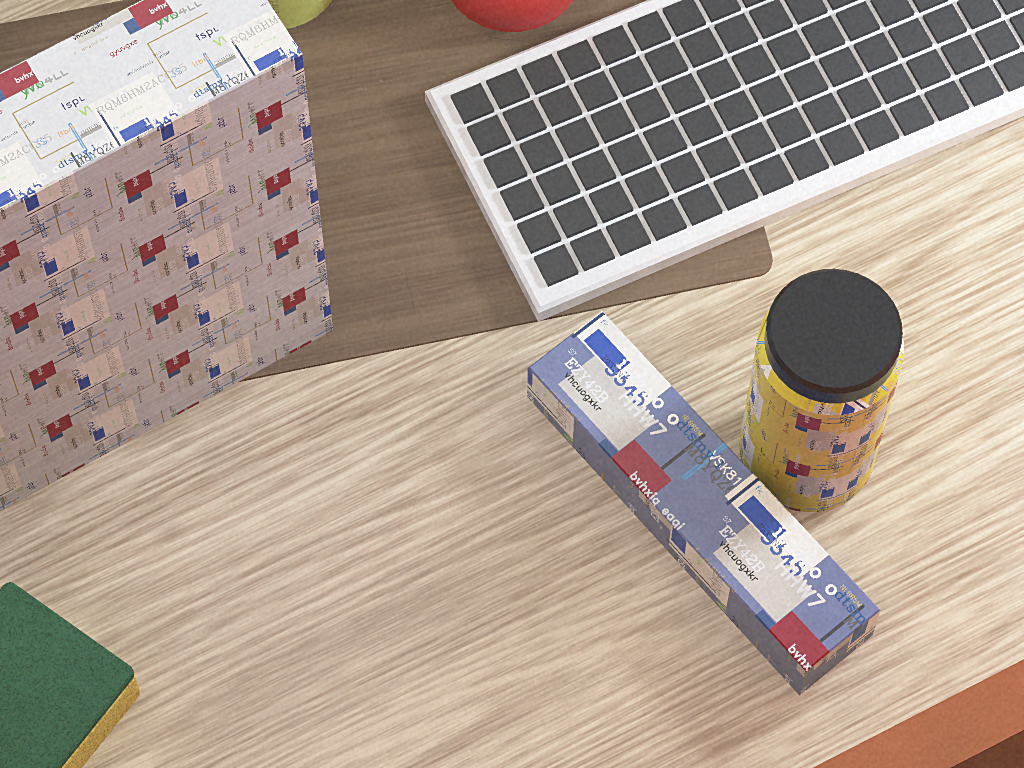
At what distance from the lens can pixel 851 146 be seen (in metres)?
1.62

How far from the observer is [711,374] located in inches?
62.83

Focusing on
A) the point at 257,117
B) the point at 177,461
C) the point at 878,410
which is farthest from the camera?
the point at 177,461

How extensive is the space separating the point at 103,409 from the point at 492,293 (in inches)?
7.88

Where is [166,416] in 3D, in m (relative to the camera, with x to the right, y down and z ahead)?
(-0.162, 0.015, 1.578)

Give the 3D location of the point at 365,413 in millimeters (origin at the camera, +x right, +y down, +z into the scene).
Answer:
(-69, 14, 1588)

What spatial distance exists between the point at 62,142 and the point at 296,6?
0.33 m

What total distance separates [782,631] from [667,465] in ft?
0.31

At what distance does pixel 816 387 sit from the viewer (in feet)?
4.72

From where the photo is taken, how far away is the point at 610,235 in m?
1.60

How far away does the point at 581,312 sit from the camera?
1.61 metres

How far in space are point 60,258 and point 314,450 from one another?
233 millimetres

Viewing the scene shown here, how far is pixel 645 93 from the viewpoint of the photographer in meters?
1.63

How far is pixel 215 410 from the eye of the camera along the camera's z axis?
158.8 cm

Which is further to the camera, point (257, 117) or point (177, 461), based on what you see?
point (177, 461)

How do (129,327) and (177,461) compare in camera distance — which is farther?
(177,461)

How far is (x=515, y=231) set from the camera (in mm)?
1607

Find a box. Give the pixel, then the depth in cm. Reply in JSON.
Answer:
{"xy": [701, 503], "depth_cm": 153.2}
